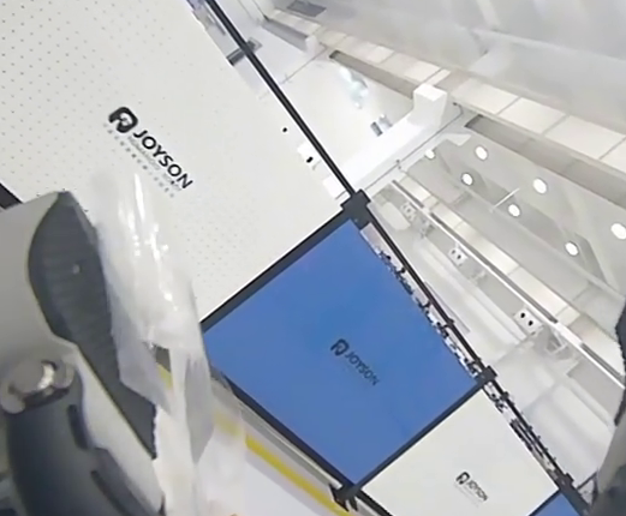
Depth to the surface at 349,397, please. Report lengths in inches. 120.2 in
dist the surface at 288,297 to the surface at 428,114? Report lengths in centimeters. 1217.6 cm
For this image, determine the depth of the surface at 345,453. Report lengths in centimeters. 320.8 cm
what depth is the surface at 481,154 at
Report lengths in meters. 14.069 m
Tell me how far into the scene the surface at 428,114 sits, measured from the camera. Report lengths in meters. 13.891 m
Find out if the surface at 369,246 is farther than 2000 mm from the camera yes
